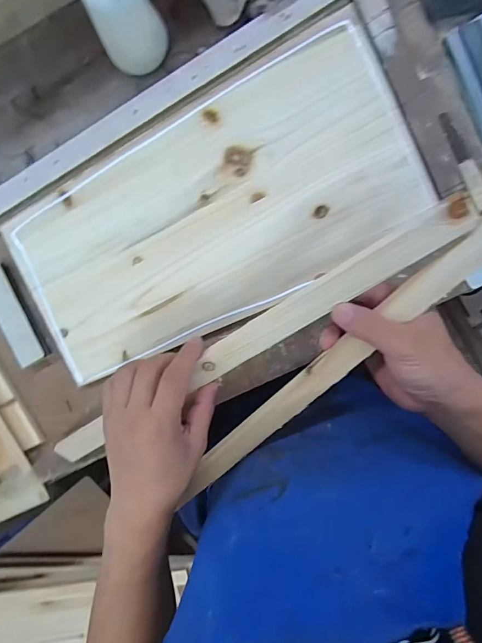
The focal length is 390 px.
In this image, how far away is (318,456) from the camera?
33.9 cm

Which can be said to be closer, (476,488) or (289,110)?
(476,488)

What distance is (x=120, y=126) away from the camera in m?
0.42

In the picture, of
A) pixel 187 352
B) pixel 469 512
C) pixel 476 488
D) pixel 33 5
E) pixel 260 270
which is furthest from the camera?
pixel 33 5

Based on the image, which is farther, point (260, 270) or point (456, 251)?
point (260, 270)

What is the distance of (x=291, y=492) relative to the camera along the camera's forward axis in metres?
0.30

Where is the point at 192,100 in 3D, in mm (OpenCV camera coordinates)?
(-49, -222, 422)

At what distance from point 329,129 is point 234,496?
0.37 metres

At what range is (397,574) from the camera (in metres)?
0.20

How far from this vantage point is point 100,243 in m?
0.43

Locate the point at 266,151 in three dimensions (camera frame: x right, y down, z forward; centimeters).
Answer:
(2.6, -17.2, 42.0)

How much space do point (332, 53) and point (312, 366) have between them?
1.021 ft

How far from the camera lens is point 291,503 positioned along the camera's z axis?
0.944ft

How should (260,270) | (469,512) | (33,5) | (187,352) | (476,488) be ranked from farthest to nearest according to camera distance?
1. (33,5)
2. (260,270)
3. (187,352)
4. (476,488)
5. (469,512)

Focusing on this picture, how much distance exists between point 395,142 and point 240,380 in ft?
0.94

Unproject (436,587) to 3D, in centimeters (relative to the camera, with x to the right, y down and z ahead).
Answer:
(10.3, 14.0, 19.1)

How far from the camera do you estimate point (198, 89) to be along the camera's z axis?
0.42 m

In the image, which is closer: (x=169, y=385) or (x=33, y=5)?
(x=169, y=385)

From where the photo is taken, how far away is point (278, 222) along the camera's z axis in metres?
0.41

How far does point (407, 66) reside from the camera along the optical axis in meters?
0.41

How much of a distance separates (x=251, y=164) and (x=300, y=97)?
80 millimetres

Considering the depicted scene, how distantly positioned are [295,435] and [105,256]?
10.93 inches

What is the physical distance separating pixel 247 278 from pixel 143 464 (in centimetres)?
21.2
